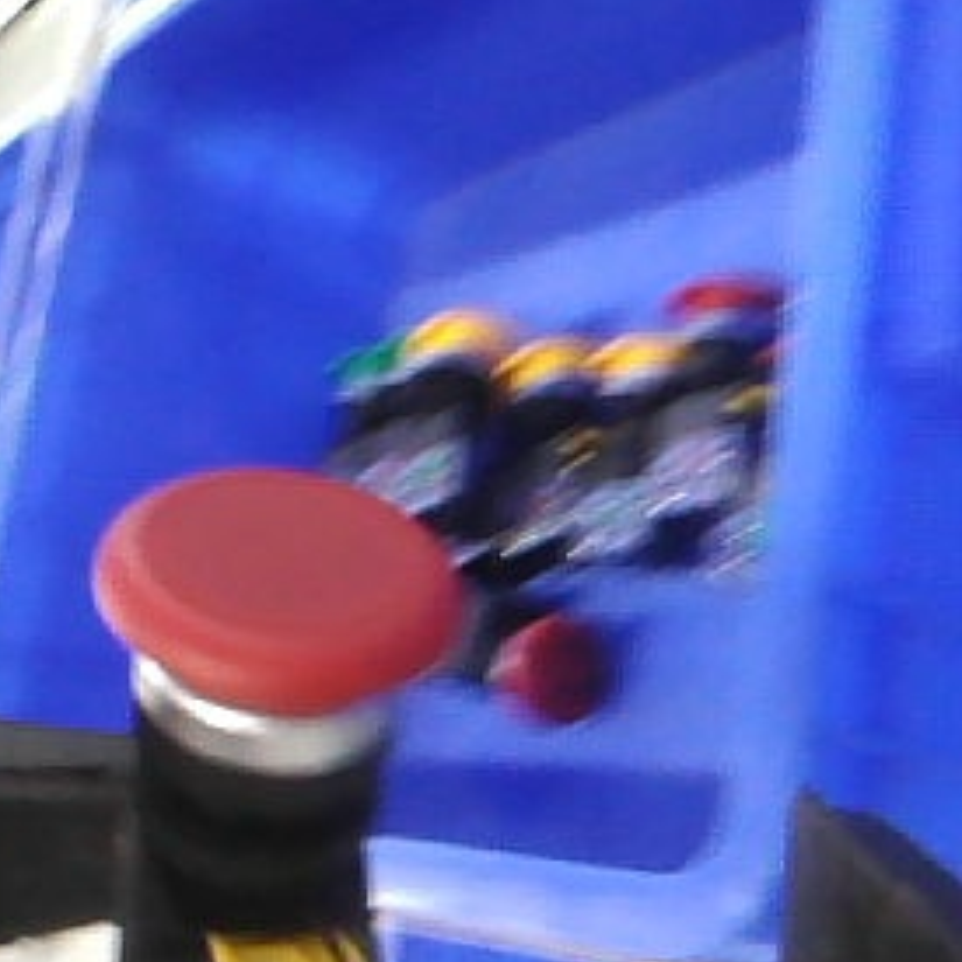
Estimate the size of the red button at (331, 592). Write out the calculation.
Actual size ≈ 3.7 cm
Edge pixels: (96, 592), (460, 592)
Size in pixels = 460 − 96 = 364 px
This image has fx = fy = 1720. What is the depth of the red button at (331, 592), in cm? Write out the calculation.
Distance from the camera = focal length × actual size ÷ size in pixels = 1720 × 3.7 ÷ 364 = 17.5 cm
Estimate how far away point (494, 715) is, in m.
0.622
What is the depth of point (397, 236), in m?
0.765
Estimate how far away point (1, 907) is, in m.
0.226
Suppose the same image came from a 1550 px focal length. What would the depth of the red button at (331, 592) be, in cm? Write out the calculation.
Distance from the camera = focal length × actual size ÷ size in pixels = 1550 × 3.7 ÷ 364 = 15.8 cm
